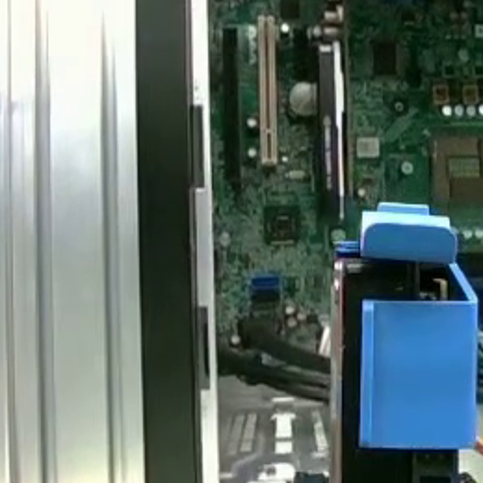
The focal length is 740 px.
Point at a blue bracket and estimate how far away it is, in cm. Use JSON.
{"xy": [417, 342], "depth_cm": 12.4}
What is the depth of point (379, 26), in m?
0.443
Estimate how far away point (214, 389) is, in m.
0.276
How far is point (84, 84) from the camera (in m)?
0.442
